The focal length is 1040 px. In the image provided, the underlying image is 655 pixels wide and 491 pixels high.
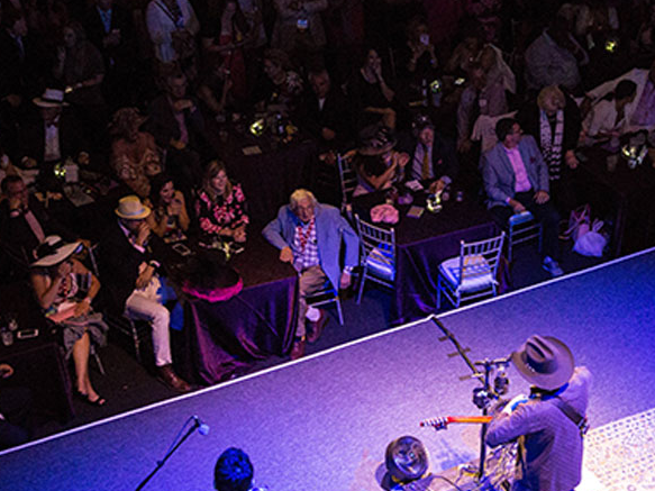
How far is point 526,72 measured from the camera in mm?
9635

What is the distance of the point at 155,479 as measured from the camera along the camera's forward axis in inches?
249

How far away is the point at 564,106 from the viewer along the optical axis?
8.30m

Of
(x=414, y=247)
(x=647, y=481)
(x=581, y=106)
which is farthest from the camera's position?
(x=581, y=106)

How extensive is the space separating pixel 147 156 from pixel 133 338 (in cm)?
152

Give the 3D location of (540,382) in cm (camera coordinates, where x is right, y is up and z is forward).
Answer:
(99, -64, 477)

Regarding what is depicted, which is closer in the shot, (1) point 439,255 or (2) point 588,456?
(2) point 588,456

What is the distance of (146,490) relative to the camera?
6275mm

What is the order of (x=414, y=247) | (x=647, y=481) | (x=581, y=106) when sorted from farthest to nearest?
1. (x=581, y=106)
2. (x=414, y=247)
3. (x=647, y=481)

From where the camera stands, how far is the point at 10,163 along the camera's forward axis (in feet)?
26.6

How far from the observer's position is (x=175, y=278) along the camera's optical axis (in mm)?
7115

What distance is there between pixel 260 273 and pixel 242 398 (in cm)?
85

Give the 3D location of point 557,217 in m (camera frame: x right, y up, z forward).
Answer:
(1.82, 0.22, 8.12)

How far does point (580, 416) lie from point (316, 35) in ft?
19.6

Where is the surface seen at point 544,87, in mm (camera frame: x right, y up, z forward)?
(1985, 1454, 9452)

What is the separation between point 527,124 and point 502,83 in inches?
20.1

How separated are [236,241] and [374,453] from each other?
1911mm

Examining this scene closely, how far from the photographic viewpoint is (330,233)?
742 centimetres

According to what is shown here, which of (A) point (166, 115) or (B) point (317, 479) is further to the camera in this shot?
(A) point (166, 115)

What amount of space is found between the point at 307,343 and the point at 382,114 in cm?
220

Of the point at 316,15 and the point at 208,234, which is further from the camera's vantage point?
the point at 316,15

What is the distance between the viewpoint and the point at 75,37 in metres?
9.10

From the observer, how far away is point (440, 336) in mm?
7305
